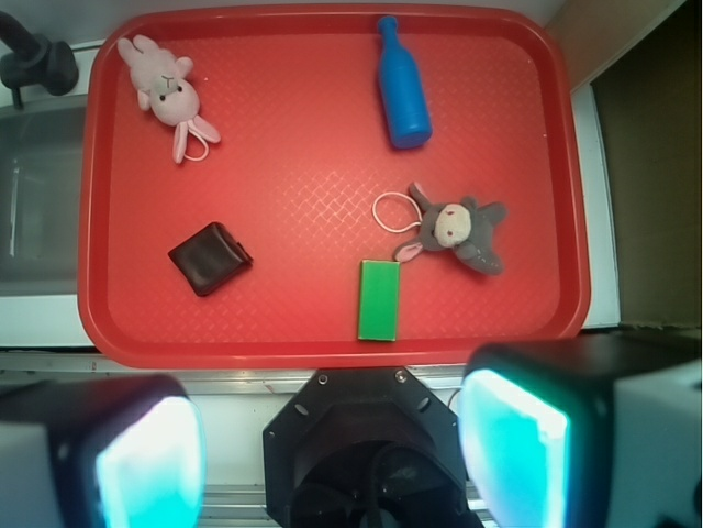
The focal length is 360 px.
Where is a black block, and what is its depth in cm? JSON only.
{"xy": [211, 257], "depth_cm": 27.1}
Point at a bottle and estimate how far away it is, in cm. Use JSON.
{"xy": [402, 85], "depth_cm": 27.7}
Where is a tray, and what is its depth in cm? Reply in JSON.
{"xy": [330, 349], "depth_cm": 27.8}
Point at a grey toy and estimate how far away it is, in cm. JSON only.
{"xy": [460, 228], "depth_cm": 26.3}
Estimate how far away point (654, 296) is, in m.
0.267
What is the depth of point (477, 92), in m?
0.305
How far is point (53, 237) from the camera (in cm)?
29.4
